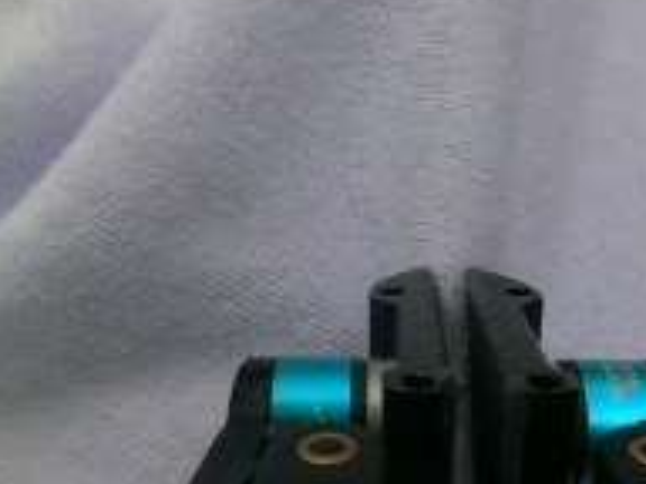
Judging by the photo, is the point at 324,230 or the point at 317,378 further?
the point at 324,230

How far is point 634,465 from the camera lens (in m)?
0.065

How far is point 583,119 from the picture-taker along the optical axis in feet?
0.423

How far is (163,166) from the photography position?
4.03 inches

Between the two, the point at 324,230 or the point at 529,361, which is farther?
the point at 324,230

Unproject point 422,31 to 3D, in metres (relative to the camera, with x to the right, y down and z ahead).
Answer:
(0.016, -0.033, 0.119)

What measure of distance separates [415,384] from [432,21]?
0.216ft

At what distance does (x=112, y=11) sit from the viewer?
133mm

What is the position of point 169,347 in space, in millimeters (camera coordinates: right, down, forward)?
(-21, 15, 100)

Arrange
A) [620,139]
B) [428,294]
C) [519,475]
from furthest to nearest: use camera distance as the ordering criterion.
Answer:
[620,139], [428,294], [519,475]

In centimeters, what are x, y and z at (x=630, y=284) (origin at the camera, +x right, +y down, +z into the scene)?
(4.8, 0.6, 10.9)

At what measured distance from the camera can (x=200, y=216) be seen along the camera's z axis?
0.337ft

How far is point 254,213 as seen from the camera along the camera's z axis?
0.348 feet

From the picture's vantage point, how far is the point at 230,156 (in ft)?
0.349

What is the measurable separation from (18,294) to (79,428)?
0.019 metres

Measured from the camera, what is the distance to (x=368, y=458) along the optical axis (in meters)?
0.067

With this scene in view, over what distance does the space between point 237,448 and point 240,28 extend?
2.50 inches

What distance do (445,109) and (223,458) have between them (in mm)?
66

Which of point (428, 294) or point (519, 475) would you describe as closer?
point (519, 475)

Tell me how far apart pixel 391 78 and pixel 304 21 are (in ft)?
0.052

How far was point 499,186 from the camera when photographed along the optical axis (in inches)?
4.49

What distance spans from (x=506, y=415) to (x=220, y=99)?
6.1 centimetres

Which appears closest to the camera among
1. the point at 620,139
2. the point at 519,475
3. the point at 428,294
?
the point at 519,475
